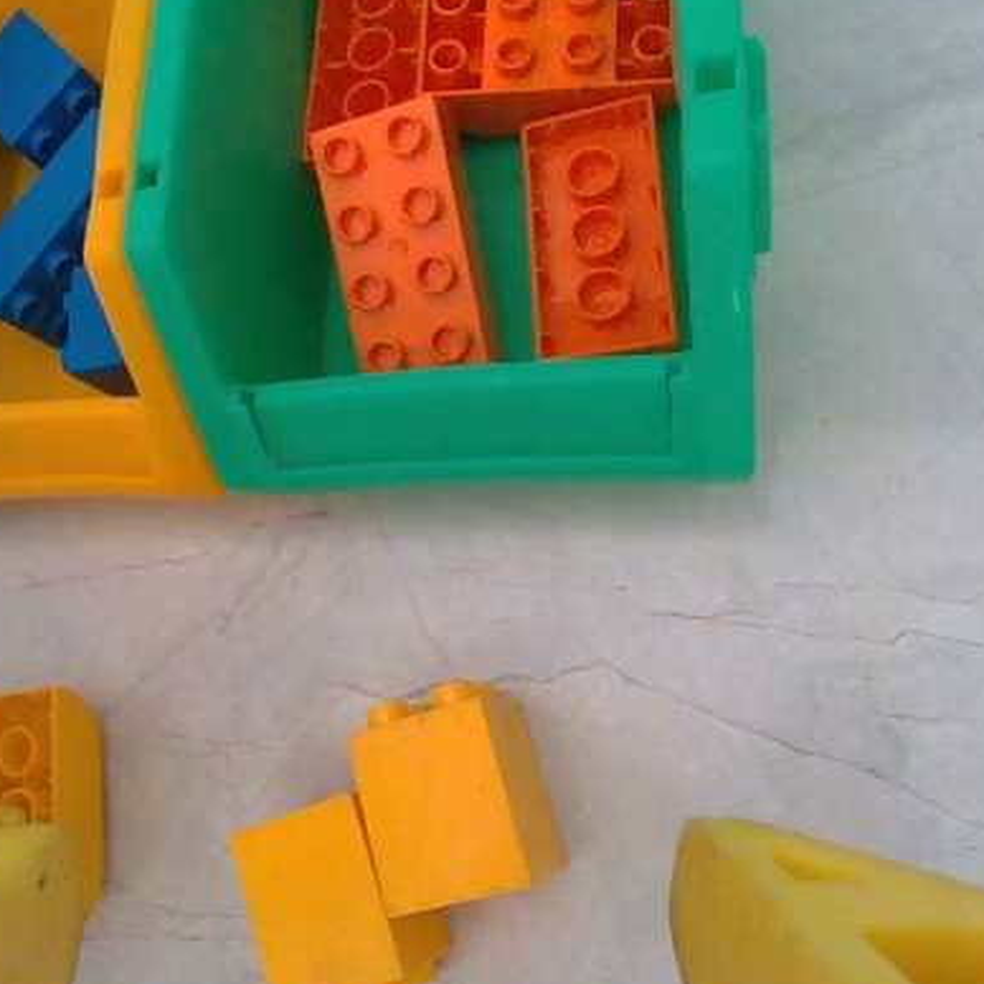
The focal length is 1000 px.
Q1. Would the gripper be moving toward the green container at (229, 252) if it traveled left?
A. No
B. Yes
A1. B. Yes

Q2. Picture-wise, does getting the yellow lego at (336, 952) to the green container at (229, 252) require moving it down or up?
A. down
B. up
A2. B. up

